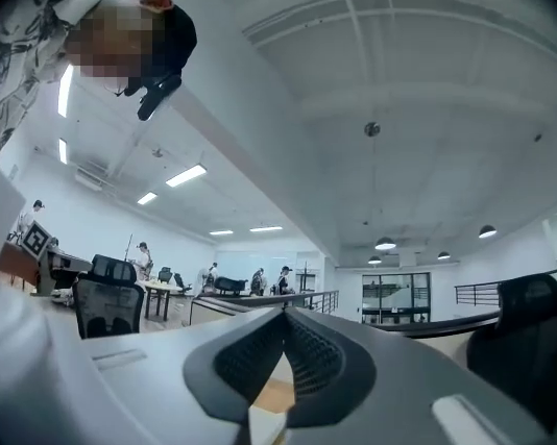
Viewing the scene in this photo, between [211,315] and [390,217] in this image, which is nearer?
[211,315]

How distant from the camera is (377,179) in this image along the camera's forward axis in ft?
10.327

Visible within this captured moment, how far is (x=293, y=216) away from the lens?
244.3cm

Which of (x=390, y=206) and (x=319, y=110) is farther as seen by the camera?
(x=390, y=206)

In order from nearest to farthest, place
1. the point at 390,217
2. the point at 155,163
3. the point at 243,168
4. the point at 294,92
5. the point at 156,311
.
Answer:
the point at 243,168, the point at 294,92, the point at 156,311, the point at 155,163, the point at 390,217

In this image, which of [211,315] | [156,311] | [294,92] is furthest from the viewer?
[156,311]

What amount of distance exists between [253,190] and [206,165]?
1393 millimetres

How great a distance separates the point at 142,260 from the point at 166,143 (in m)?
3.107

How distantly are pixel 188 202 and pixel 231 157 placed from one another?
4702 millimetres

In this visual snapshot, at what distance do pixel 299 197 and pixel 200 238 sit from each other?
17.546 feet

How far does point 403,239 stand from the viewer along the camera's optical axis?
5.431 meters

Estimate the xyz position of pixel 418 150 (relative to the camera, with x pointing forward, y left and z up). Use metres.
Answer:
(2.217, -2.627, 1.418)

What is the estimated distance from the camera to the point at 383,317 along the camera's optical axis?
4.624 meters

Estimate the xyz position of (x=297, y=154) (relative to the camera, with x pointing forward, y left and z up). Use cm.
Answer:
(240.1, -30.0, 108.6)

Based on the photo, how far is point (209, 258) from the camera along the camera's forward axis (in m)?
6.393

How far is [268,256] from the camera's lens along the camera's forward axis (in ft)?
18.550

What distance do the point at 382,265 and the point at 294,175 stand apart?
18.033 feet

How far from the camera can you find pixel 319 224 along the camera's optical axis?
340.7cm

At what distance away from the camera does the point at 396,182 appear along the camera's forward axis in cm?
308.4

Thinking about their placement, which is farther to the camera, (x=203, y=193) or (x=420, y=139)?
(x=203, y=193)

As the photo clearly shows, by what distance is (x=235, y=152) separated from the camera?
52.60 inches

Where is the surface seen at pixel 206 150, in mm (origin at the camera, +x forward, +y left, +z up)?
(3156, 1588, 1582)

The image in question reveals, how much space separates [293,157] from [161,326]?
3813mm
